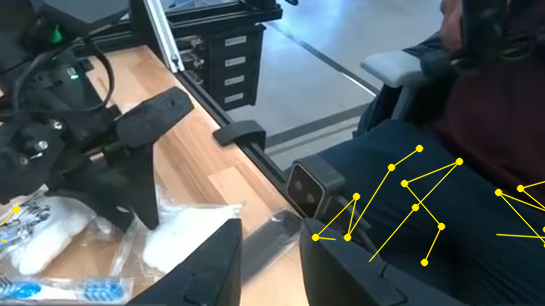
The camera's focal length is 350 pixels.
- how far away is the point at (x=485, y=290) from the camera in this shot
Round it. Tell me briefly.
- Estimated at 55cm.
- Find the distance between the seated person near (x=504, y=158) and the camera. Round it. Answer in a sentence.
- I'd estimate 61cm.
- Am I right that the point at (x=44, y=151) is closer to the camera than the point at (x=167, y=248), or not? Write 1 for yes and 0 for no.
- 1
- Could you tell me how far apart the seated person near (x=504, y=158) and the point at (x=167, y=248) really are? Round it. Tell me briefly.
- 57cm or so.
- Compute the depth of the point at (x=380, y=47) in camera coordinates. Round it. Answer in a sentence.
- It's 282cm away.
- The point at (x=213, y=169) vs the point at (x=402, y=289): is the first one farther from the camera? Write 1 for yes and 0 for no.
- 1
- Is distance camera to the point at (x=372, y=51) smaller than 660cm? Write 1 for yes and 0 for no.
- 1
